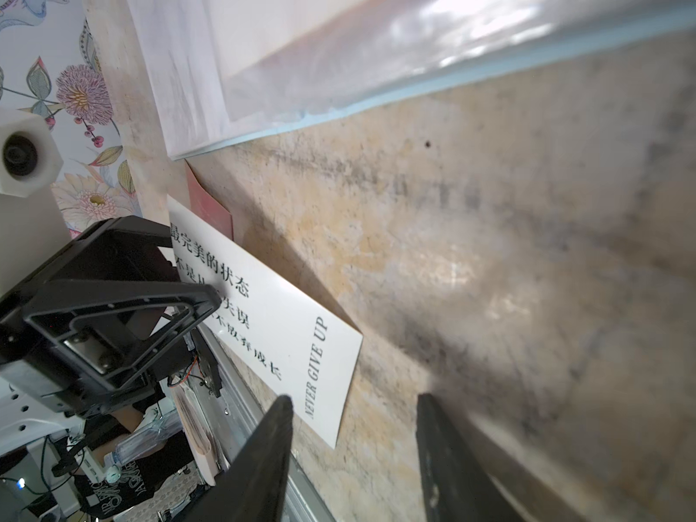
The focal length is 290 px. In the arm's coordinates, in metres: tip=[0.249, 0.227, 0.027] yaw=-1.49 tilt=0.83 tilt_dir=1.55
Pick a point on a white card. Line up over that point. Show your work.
White card: at (277, 329)
Going straight down, the gripper lands at: (395, 382)
Error right in the image ≈ -0.070 m
Error up in the image ≈ -0.011 m (as if seen from straight overhead; perspective puts the point's pixel above the landing spot)
Image right, in the arm's axes = (cos(yaw), sin(yaw)) = (cos(-1.49), sin(-1.49)) = (0.081, -0.997)
Image up, in the arm's axes = (-sin(yaw), cos(yaw)) = (0.997, 0.081)
Move = error right × image right + error up × image up = -0.070 × (0.081, -0.997) + (-0.011) × (0.997, 0.081) = (-0.017, 0.069) m
Target = tip + move = (0.249, 0.227) + (-0.017, 0.069) = (0.232, 0.296) m
Length of the move = √((-0.017)² + 0.069²) = 0.071 m
Lined up already (within 0.02 m)? 0.071 ≥ 0.02, so no
